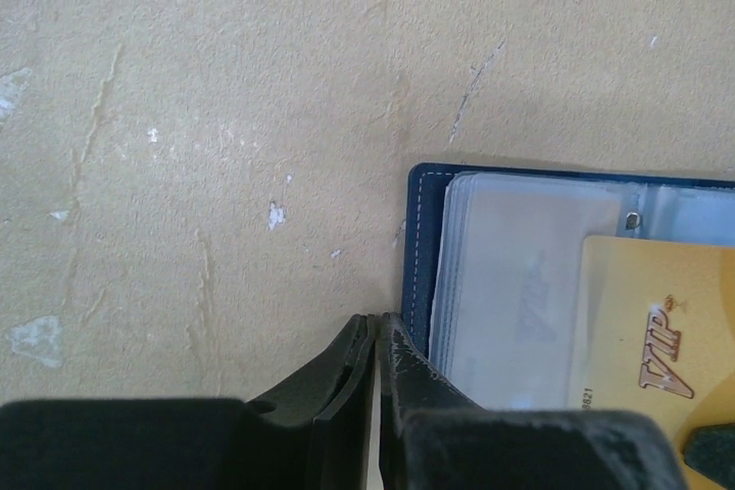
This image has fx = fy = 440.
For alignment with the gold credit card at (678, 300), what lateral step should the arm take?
9 centimeters right
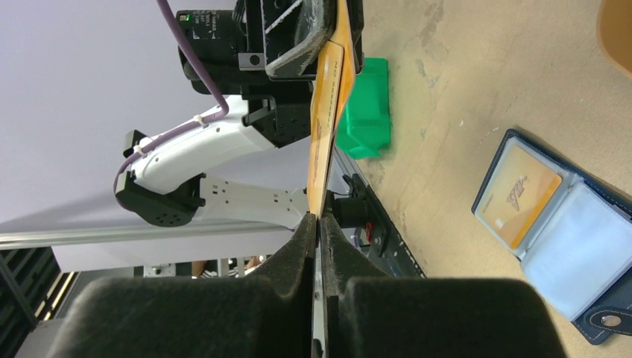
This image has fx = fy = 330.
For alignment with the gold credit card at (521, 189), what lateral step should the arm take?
18 centimeters right
